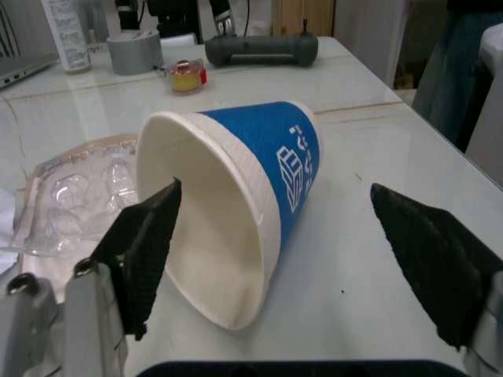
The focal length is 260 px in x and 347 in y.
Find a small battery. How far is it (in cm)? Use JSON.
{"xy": [187, 74], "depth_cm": 38.6}
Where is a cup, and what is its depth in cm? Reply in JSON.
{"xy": [245, 162], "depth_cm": 11.0}
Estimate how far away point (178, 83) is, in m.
0.386
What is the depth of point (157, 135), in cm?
13.3
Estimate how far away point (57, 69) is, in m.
0.555
